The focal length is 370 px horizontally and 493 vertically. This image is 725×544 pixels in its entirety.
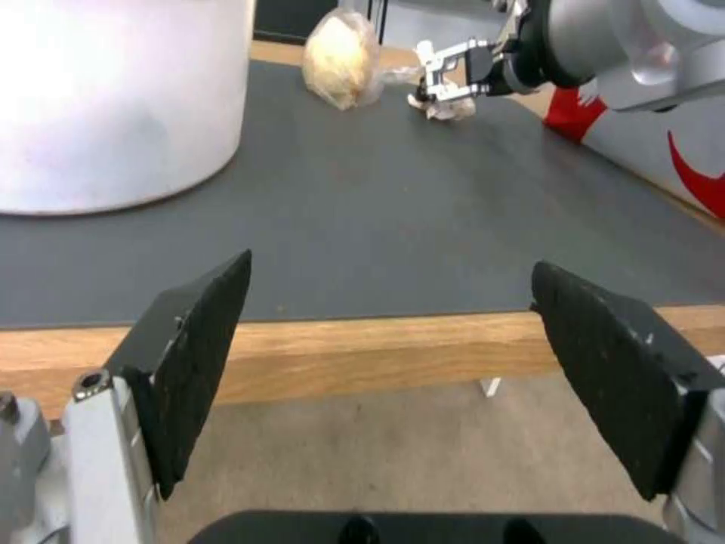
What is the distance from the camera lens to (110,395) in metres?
0.070

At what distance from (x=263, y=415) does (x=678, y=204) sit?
0.970 metres

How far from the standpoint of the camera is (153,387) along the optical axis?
0.245ft

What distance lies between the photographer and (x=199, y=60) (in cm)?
19.0

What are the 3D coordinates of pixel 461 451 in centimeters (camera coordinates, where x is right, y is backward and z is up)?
(29.2, -105.7, -37.8)

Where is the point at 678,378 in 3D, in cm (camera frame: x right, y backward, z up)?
(6.6, -7.6, -1.6)

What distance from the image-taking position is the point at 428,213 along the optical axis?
26.3 centimetres

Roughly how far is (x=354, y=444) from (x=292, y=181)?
85.3cm

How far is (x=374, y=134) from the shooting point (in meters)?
0.353

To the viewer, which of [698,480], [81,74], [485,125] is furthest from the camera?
[485,125]

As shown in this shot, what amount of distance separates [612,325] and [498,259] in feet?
0.486

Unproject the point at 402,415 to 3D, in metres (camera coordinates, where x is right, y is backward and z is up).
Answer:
(0.127, -1.109, -0.314)

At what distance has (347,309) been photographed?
0.596ft

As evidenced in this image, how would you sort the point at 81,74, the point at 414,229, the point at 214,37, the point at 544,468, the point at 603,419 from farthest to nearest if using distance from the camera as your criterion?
the point at 544,468
the point at 414,229
the point at 214,37
the point at 81,74
the point at 603,419

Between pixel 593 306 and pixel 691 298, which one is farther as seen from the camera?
pixel 691 298

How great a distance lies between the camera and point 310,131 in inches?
13.00

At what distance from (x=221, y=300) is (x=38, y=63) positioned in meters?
0.120

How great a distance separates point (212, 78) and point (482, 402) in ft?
3.847

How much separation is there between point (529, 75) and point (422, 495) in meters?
0.828

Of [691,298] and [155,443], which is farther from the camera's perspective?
[691,298]

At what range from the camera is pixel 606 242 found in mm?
283

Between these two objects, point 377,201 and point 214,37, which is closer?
point 214,37

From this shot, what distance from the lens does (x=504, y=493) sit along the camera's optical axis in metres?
0.990
